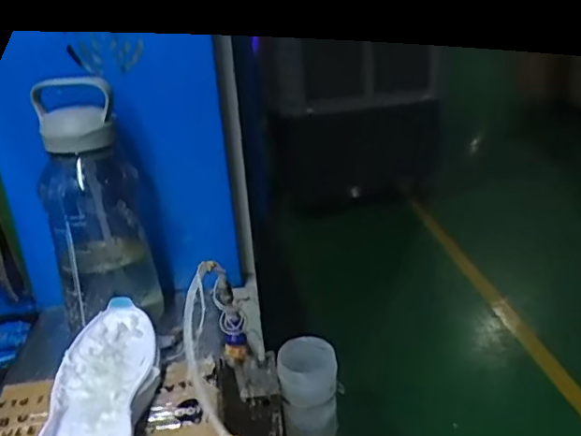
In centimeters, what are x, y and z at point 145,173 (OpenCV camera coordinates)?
(-19.0, -5.8, 78.6)

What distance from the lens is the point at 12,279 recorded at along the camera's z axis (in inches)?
33.53

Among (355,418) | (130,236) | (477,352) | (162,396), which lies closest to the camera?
(162,396)

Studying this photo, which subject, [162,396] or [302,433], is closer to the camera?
[162,396]

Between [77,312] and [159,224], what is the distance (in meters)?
0.165

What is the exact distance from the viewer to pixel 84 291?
2.284 ft

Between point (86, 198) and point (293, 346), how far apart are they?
1.068 feet

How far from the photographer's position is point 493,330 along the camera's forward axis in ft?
7.832

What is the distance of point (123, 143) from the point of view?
0.776 m

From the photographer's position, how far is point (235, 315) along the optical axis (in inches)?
26.69

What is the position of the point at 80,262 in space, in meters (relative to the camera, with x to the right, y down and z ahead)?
(-0.239, 0.051, 0.681)

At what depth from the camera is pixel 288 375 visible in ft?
2.391

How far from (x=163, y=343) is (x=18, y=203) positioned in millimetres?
254

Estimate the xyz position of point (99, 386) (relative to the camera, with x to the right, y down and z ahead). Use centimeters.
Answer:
(-19.6, 17.3, 61.3)

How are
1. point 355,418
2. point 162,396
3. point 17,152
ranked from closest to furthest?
point 162,396
point 17,152
point 355,418

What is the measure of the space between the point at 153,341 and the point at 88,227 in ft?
0.499

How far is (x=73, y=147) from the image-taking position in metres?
0.657

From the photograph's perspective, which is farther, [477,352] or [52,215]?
[477,352]

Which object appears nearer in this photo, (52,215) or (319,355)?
(52,215)

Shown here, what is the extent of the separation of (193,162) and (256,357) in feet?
0.892

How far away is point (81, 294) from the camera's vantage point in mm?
698

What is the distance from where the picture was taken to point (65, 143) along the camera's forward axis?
2.141 ft

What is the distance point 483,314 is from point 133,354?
87.02 inches
